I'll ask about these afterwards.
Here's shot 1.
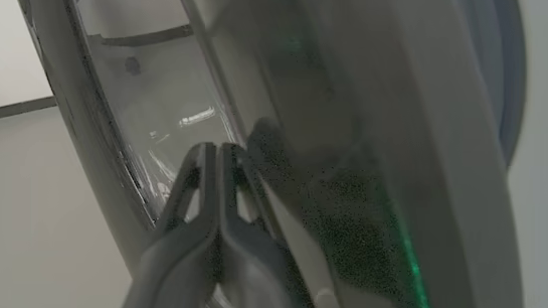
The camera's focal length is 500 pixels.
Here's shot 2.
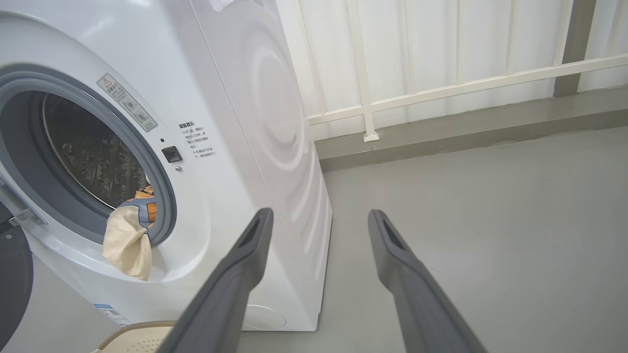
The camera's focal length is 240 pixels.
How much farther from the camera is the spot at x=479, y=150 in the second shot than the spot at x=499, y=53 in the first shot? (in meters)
0.762 metres
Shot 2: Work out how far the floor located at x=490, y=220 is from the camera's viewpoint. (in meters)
0.637 metres
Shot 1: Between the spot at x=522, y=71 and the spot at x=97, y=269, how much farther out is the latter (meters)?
0.656 metres
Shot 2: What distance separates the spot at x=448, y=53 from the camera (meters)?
0.955 metres
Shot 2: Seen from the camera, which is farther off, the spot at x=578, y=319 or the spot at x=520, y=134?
the spot at x=520, y=134
